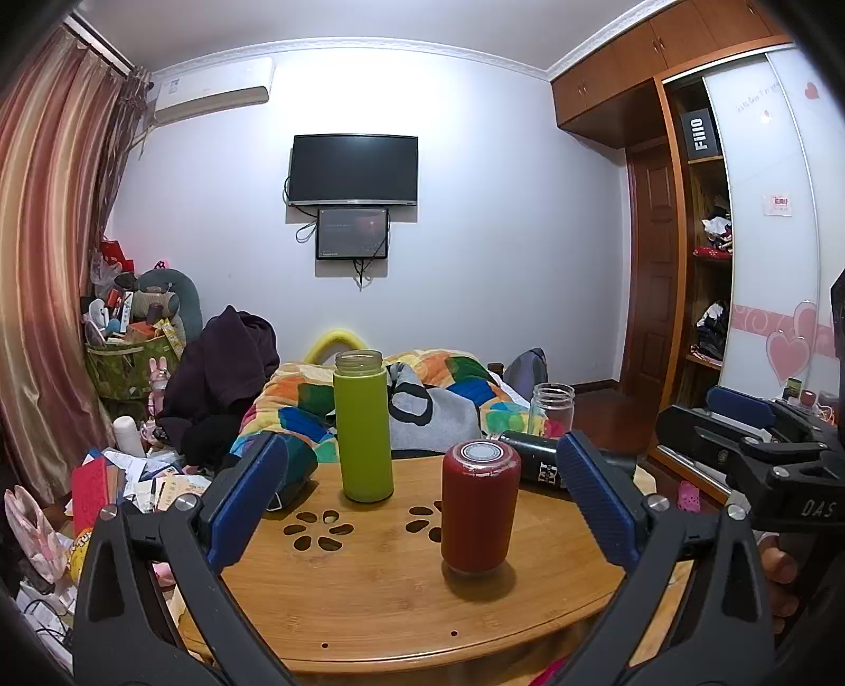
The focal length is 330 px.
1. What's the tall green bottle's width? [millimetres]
60
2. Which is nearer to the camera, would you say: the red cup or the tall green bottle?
red cup
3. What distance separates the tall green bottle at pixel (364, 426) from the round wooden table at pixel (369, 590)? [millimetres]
179
